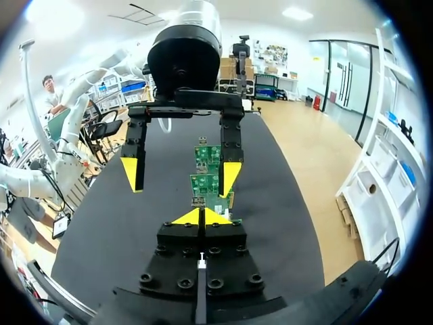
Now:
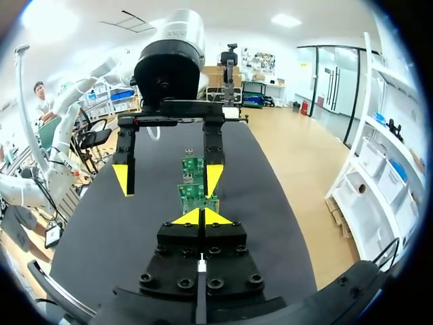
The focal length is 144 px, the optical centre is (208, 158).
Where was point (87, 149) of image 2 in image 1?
[98, 141]
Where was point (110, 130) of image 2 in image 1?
[121, 121]
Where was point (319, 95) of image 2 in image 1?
[332, 91]
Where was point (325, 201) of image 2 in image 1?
[336, 199]
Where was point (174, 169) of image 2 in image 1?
[186, 158]
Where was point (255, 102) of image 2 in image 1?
[267, 95]
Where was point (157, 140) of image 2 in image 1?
[169, 132]
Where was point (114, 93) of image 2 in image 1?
[125, 85]
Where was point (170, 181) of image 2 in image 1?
[182, 171]
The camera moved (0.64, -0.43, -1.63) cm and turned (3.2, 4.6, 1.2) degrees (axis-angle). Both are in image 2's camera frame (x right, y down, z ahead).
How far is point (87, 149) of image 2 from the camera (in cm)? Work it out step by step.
Match in image 1: (98, 141)
Lens distortion: too large to triangulate
Depth by eye ≈ 124.7 cm
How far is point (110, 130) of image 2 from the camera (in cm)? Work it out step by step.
Match in image 1: (121, 121)
Lens distortion: too large to triangulate
Depth by eye ≈ 158.8 cm
